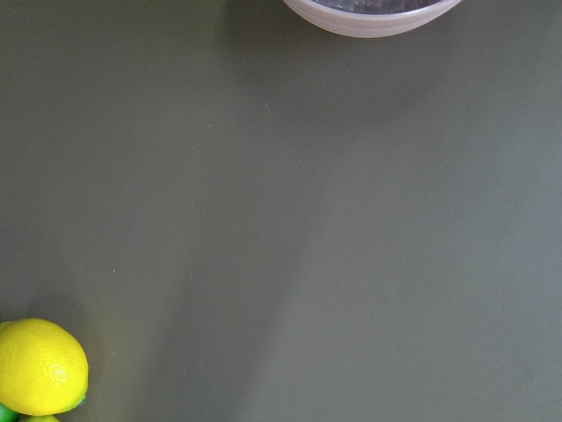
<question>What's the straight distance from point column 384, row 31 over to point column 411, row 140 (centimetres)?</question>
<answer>9.6</answer>
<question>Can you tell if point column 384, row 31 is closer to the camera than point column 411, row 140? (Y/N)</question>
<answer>Y</answer>
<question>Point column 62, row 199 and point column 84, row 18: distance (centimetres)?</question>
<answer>16.9</answer>
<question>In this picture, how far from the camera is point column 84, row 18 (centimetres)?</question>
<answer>37.8</answer>
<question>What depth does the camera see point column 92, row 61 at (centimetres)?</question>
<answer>37.6</answer>
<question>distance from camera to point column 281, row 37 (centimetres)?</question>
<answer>35.9</answer>
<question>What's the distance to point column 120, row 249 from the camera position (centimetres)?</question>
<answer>36.7</answer>
